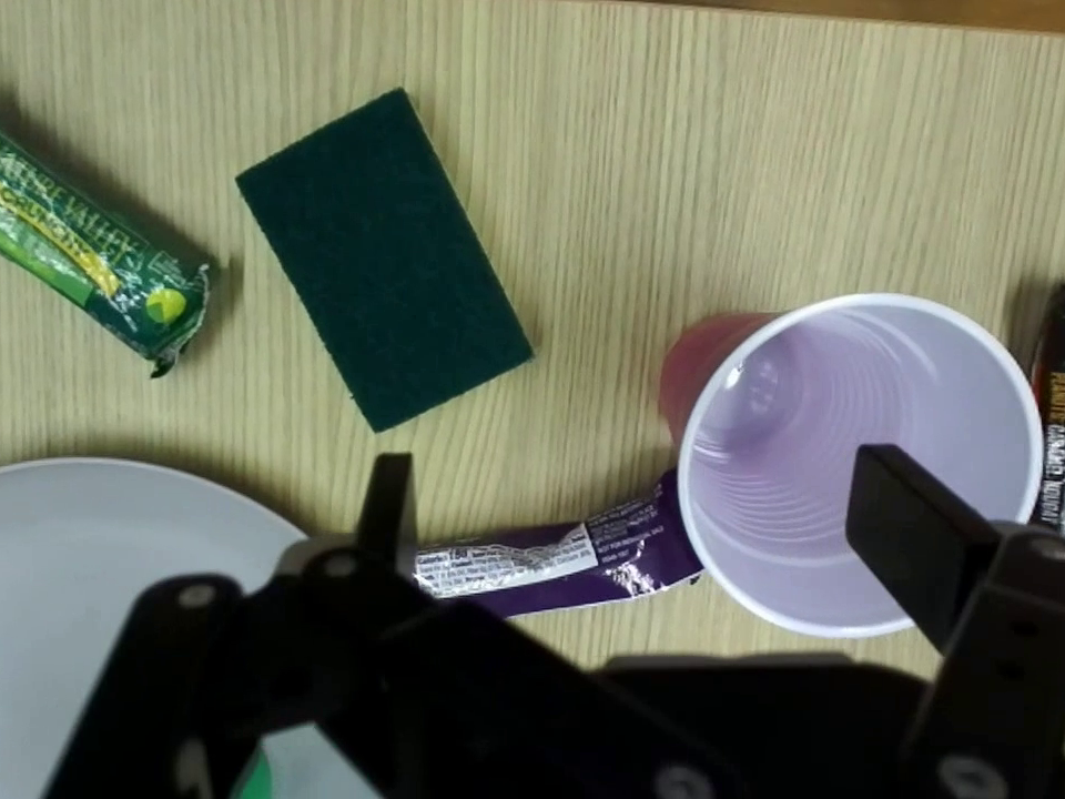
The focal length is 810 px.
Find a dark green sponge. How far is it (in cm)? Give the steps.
Pixel: (357, 212)
Opposite edges: (317, 130), (450, 397)
Span in the image = √((450 − 317)² + (397 − 130)²) = 298 px
Real span ≈ 10.9 cm
Depth = focal length × real span ÷ span in the image = 810 × 10.9 ÷ 298 = 29.6 cm
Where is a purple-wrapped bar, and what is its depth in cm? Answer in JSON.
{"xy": [549, 567], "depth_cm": 31.4}
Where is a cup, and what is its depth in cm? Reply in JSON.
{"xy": [845, 373], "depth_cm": 29.4}
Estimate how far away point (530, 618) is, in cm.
34.5
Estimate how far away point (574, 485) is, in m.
0.34
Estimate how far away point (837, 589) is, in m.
0.25
